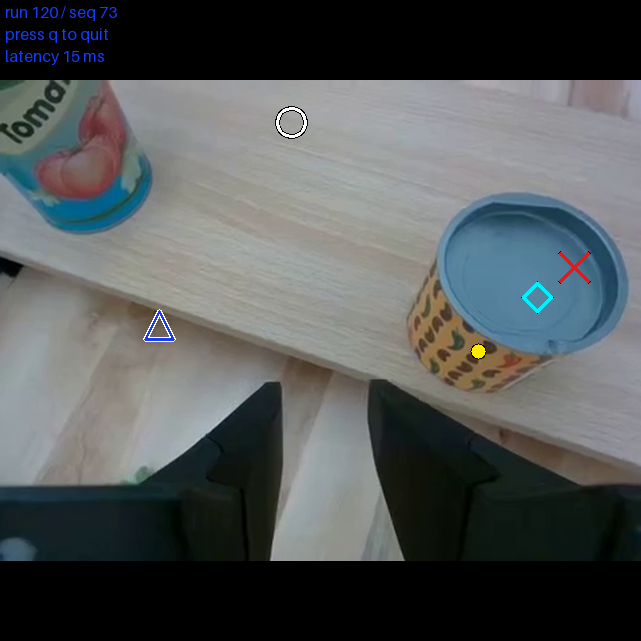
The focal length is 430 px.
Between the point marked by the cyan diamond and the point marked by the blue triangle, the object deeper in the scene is the point marked by the blue triangle.
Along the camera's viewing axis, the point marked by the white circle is 10 inches out.
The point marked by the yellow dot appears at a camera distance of 6 inches.
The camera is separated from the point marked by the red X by 7 inches.
